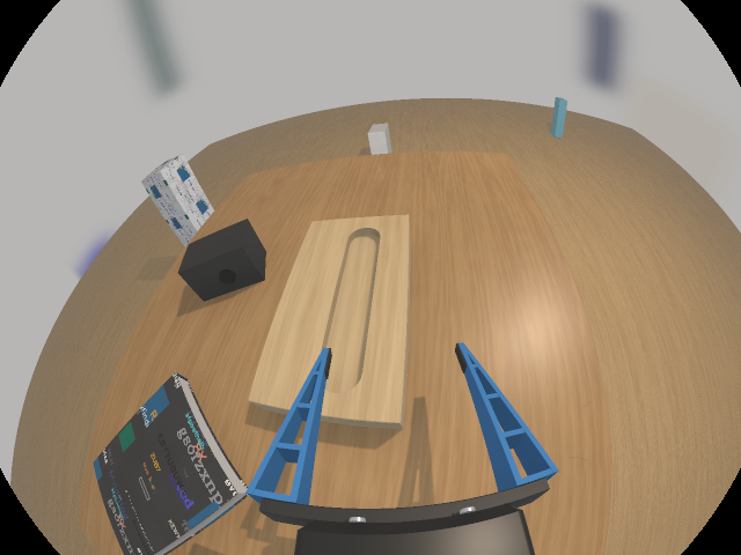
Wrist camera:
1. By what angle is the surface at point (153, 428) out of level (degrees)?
0
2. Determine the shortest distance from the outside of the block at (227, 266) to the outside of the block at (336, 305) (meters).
0.05
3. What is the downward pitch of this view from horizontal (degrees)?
48
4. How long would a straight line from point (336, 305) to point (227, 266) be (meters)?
0.13
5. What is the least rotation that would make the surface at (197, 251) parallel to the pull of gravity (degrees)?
90
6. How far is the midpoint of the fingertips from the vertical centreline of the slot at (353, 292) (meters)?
0.07
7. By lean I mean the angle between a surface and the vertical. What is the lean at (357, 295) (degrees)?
90
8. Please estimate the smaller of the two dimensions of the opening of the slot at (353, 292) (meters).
0.03
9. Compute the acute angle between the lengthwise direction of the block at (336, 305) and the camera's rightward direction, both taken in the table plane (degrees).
84
